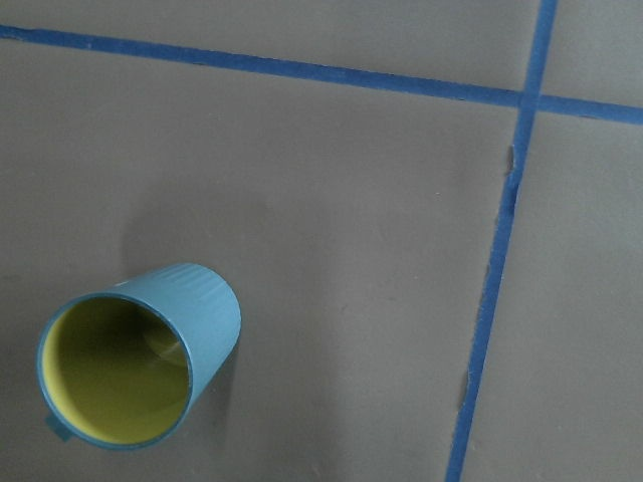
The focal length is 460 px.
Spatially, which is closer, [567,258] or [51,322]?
[51,322]

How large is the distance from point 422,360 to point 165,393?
168 millimetres

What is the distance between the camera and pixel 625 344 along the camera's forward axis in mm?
302

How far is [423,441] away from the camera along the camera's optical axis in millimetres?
322

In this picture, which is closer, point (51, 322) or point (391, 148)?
point (51, 322)

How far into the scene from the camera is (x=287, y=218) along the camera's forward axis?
1.024ft

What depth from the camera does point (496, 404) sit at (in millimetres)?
315

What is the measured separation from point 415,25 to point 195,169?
169 mm

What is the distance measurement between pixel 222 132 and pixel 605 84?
0.242 meters

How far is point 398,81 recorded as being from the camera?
29.5cm

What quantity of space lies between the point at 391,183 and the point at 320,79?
0.080 meters

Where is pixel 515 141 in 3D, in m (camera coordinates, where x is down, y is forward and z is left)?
(-0.062, 0.293, -0.122)

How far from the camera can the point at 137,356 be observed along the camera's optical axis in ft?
1.002

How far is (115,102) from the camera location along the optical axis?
0.312 m

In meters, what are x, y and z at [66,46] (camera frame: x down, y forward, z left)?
(-0.129, 0.311, 0.172)

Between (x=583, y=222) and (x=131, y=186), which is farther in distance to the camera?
(x=131, y=186)

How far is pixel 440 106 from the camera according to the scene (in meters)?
0.294

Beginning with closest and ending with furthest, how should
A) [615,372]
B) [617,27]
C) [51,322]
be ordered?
1. [51,322]
2. [617,27]
3. [615,372]

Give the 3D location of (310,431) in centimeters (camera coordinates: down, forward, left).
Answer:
(13.6, 32.9, 0.8)

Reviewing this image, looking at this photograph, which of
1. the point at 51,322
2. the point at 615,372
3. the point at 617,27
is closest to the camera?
the point at 51,322

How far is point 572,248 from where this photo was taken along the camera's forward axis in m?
0.298

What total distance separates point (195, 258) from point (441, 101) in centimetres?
19.4
